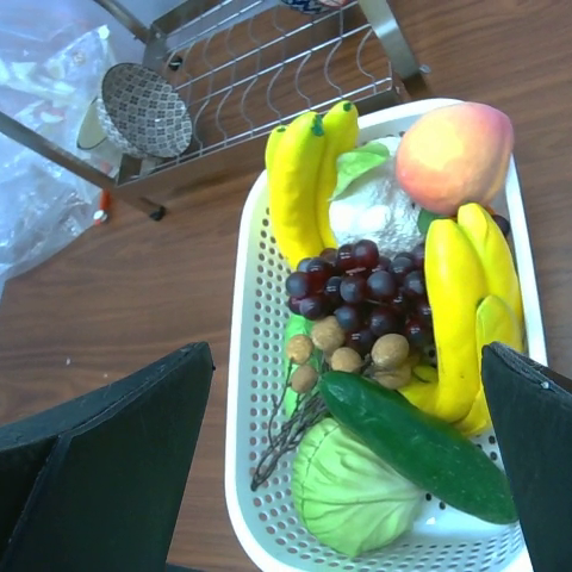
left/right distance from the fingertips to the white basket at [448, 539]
The left/right gap between the gripper fingers and the white basket at [448, 539] measures 0.076 m right.
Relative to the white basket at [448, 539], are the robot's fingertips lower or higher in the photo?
The robot's fingertips are higher in the photo.
